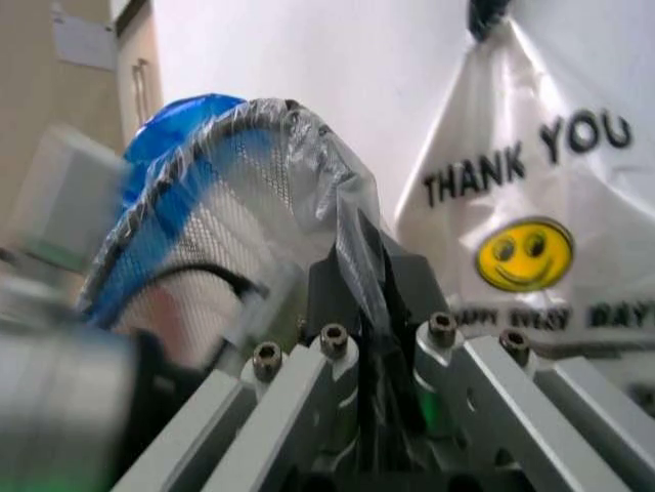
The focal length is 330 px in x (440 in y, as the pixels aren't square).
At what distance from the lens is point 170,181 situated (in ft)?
0.640

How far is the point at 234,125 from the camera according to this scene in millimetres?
172

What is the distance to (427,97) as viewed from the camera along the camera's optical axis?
1.508 ft

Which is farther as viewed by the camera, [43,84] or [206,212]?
[43,84]

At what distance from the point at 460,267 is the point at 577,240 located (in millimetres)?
135

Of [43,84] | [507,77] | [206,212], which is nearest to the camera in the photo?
[206,212]

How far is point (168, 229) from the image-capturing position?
20.7cm

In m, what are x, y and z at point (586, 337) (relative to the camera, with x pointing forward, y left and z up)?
(0.335, -0.269, -0.069)

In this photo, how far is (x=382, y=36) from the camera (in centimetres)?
49.5

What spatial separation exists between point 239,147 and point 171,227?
66mm

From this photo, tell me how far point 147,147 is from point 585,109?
39.6 cm

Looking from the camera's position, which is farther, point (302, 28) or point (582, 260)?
point (302, 28)

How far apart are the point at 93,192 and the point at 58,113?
7.019ft

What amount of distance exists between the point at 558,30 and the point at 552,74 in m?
0.050

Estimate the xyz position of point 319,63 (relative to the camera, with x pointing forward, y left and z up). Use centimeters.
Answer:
(56.9, 0.6, 23.7)

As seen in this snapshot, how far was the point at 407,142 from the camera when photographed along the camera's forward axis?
18.97 inches

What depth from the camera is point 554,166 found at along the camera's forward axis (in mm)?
346

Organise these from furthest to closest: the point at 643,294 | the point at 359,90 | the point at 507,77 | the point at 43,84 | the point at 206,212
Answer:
the point at 43,84
the point at 359,90
the point at 507,77
the point at 643,294
the point at 206,212

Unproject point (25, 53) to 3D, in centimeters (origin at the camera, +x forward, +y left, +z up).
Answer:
(166.5, 150.3, 73.2)

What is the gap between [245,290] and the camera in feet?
0.679

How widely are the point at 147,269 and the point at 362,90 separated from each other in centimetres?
40.2

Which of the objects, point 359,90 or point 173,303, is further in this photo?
point 359,90

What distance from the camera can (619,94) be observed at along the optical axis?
0.339m
